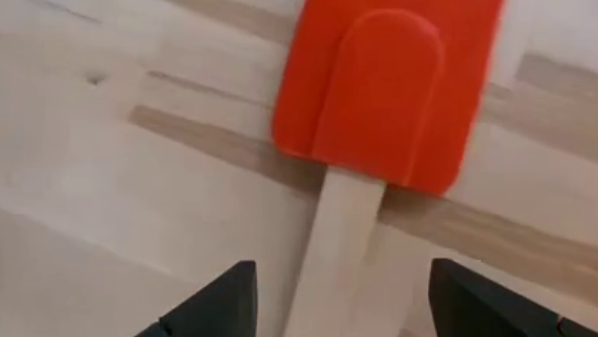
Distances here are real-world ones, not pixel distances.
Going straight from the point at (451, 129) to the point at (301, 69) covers 5 centimetres.
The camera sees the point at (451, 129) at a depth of 15 centimetres.
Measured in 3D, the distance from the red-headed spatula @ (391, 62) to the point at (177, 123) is 7 centimetres.
